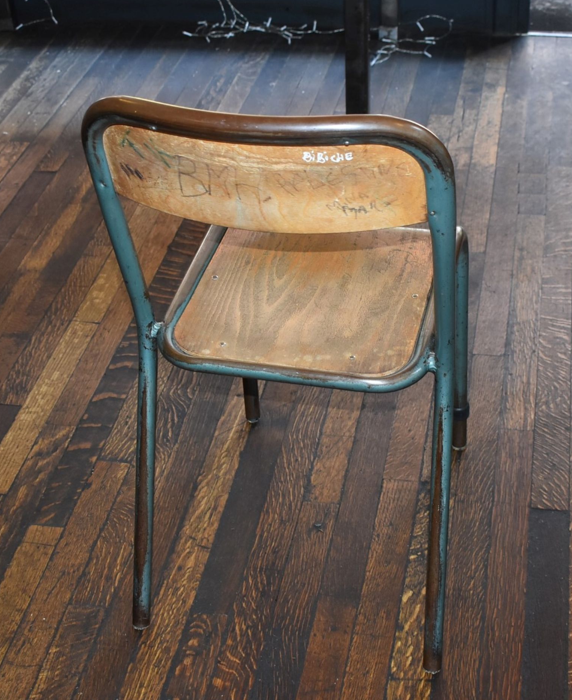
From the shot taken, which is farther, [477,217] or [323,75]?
[323,75]

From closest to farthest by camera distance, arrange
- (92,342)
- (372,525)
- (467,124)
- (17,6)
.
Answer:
1. (372,525)
2. (92,342)
3. (467,124)
4. (17,6)

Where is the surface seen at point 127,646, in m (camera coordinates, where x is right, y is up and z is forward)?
(-0.23, -0.43, 1.43)

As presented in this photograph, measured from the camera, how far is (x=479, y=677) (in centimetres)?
137

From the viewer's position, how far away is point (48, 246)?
2292mm

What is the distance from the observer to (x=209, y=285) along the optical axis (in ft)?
4.40

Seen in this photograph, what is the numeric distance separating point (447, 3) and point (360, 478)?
78.1 inches

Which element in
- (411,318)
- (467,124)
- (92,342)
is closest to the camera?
(411,318)

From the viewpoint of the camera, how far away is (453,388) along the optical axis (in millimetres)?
1334

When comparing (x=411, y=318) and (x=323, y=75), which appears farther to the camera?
(x=323, y=75)

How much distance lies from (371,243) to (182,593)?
23.9 inches

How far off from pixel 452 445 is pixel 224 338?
0.62 metres

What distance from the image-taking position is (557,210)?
2296mm

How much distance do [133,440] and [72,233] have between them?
749 mm

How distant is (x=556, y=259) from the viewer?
215 centimetres

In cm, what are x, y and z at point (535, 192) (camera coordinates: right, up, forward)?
(61, 38, 237)

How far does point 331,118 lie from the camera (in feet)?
2.99

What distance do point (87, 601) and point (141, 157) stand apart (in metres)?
0.76

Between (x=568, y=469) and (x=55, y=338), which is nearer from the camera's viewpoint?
(x=568, y=469)

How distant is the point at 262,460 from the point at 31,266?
32.7 inches

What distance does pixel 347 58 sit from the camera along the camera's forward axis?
234 centimetres

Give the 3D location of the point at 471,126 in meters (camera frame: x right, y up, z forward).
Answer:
(0.51, 0.61, 2.66)

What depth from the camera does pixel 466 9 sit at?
10.2 ft
